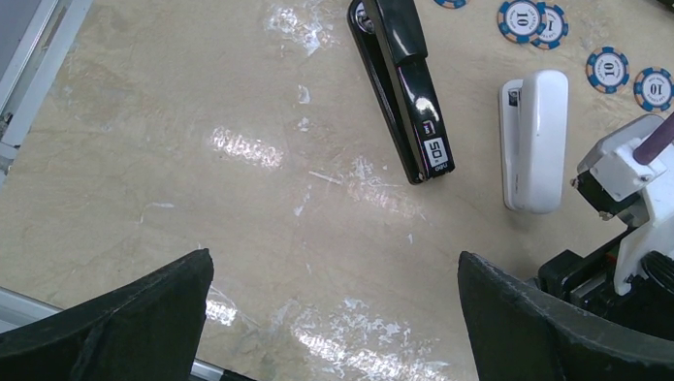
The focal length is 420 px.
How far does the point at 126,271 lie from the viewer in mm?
307

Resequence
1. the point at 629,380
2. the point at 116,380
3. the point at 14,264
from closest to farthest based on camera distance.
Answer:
the point at 629,380 → the point at 116,380 → the point at 14,264

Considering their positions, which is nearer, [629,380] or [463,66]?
[629,380]

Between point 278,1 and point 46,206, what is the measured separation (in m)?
0.226

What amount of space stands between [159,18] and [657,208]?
0.334m

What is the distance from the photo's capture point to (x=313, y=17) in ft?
1.062

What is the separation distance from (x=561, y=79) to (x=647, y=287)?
0.498 ft

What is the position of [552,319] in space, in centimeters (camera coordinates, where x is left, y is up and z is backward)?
(-4.4, -2.6, -8.2)

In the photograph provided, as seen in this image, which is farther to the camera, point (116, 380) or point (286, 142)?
point (286, 142)

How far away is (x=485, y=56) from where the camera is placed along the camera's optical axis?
1.099ft

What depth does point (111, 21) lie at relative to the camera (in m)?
0.311

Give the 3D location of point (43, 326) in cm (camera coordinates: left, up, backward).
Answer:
(5.8, -2.7, -8.5)

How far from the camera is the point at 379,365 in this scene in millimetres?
322

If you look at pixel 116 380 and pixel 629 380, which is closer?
pixel 629 380

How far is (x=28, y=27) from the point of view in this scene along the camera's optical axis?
0.324m

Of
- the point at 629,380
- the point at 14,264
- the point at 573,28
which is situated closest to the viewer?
the point at 629,380

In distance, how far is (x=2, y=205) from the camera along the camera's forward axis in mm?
301

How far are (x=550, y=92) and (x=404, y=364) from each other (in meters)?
0.230

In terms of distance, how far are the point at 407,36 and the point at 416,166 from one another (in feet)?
0.319

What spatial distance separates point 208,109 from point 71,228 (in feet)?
0.424

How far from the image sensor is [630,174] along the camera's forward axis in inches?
6.91

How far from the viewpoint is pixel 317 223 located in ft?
1.051

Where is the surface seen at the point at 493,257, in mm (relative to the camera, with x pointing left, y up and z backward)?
(-127, -54, -332)
